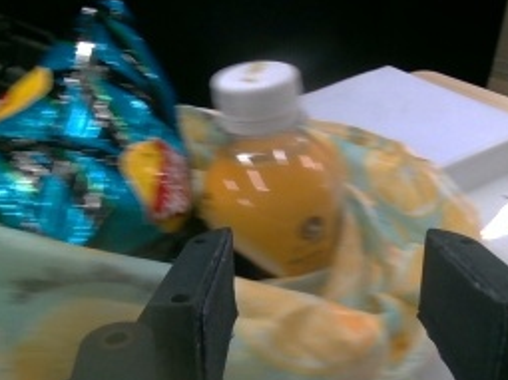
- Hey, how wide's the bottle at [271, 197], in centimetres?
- roughly 5 cm
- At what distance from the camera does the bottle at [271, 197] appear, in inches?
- roughly 6 in
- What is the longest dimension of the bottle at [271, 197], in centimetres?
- roughly 8 cm
